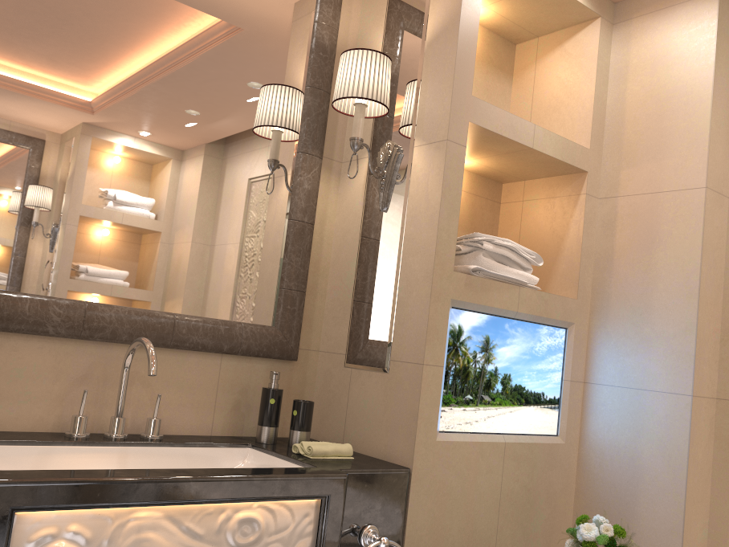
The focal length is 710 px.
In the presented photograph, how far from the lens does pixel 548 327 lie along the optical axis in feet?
7.71

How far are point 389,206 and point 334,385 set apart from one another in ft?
1.94

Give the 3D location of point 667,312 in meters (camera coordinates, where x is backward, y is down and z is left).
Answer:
(-2.25, 0.12, -0.95)

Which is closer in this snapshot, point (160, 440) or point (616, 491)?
point (160, 440)

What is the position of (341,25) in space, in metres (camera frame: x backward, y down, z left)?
(-2.42, -0.84, 0.08)

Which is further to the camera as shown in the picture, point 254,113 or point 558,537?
point 558,537

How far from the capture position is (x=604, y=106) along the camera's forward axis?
2537mm

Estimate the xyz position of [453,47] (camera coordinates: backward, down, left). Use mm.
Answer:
(-2077, -656, -258)

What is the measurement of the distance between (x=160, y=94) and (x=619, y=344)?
1632 millimetres

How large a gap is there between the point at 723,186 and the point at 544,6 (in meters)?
0.86

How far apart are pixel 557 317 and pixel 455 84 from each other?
0.83 meters

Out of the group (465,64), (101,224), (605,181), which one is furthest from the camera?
(605,181)

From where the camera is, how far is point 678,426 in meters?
2.16

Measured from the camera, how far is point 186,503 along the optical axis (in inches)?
58.0

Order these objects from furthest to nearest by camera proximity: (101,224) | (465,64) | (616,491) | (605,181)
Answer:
1. (605,181)
2. (616,491)
3. (465,64)
4. (101,224)

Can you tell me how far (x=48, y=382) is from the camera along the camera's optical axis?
181 centimetres

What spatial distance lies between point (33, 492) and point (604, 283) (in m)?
1.87

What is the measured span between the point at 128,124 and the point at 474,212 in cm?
129

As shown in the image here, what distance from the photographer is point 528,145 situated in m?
2.26

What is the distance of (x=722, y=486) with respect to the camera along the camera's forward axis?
218 centimetres

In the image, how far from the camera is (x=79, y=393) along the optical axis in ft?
6.09

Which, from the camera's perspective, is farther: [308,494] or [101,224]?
[101,224]

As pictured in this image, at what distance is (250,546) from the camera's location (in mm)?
1590
